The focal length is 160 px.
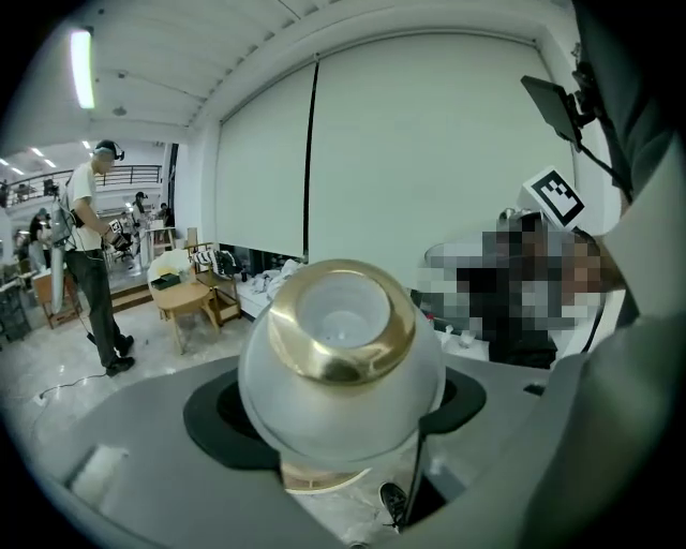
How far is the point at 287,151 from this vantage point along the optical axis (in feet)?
3.71

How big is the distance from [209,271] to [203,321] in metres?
0.67

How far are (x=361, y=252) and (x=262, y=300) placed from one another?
3.183 feet

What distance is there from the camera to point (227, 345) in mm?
1222

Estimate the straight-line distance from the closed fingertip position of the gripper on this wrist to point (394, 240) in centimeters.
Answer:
91.1

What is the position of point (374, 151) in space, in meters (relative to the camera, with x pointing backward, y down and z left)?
(-0.861, -0.750, -0.200)

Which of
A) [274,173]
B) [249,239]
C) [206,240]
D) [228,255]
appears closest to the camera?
[274,173]

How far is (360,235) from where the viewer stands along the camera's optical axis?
1.03 meters

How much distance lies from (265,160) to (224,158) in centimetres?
101.1

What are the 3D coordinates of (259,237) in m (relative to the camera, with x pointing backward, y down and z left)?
(-1.486, -0.347, 0.814)

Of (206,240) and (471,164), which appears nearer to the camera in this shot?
(471,164)

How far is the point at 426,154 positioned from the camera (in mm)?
739

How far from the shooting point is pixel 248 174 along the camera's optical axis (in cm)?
141.2

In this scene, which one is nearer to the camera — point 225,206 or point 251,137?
point 251,137

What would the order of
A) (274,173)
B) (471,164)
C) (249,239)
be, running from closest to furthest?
1. (471,164)
2. (274,173)
3. (249,239)

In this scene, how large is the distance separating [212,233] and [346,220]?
2.08 meters

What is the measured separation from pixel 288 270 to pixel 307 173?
0.76 meters

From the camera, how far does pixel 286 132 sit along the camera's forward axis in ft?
3.60

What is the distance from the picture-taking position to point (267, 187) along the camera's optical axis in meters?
1.31

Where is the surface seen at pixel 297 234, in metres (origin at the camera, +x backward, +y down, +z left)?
(-1.251, -0.306, 0.358)

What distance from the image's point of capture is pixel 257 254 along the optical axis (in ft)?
5.69

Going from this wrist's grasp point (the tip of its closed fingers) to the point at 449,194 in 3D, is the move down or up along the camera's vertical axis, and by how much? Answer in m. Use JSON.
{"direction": "up", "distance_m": 0.478}

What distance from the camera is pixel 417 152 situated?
0.76 m

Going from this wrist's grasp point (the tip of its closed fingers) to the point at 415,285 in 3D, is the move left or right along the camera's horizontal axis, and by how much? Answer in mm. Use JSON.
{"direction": "right", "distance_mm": 430}

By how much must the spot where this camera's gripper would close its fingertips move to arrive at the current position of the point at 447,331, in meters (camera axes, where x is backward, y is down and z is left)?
(-0.646, 0.267, -0.557)

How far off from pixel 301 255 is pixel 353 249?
44.9 cm
